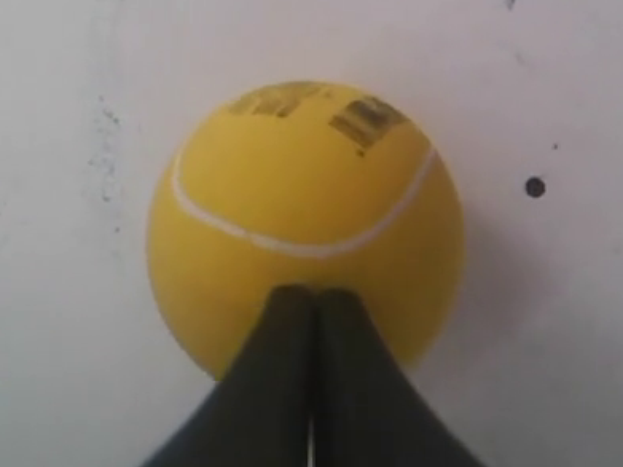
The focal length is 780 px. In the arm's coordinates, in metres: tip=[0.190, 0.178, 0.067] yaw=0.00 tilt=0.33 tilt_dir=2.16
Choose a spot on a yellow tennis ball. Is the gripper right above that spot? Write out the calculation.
Yellow tennis ball: at (308, 184)
Where the gripper would land: (354, 267)
Gap right in the picture ≈ -0.002 m
Gap up in the picture ≈ 0.025 m
Picture right, in the arm's axes = (cos(yaw), sin(yaw)) = (cos(0.00), sin(0.00)) = (1.000, 0.000)
Picture up, in the arm's axes = (-sin(yaw), cos(yaw)) = (0.000, 1.000)
Move = gap right × picture right + gap up × picture up = -0.002 × (1.000, 0.000) + 0.025 × (0.000, 1.000) = (-0.002, 0.025) m
Target = tip + move = (0.190, 0.178) + (-0.002, 0.025) = (0.188, 0.203) m
Length of the move = √((-0.002)² + 0.025²) = 0.025 m
Lined up (within 0.02 m)? 0.025 ≥ 0.02, so no
